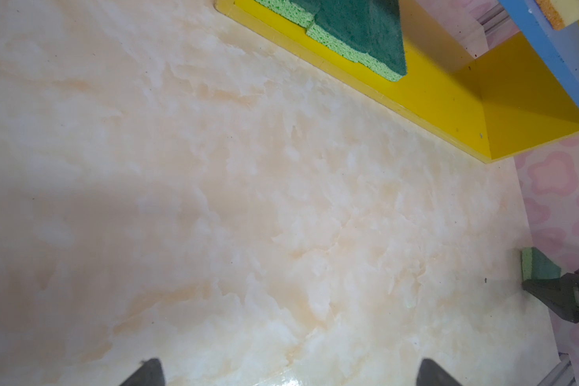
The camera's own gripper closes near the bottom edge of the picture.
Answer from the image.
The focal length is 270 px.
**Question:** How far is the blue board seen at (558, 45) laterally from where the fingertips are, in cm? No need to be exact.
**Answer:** right 27

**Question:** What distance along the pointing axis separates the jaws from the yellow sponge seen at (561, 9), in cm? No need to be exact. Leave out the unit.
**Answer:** 23

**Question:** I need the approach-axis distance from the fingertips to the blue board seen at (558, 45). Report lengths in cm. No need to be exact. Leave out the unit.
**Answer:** 24

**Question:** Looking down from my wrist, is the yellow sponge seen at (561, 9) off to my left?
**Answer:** no

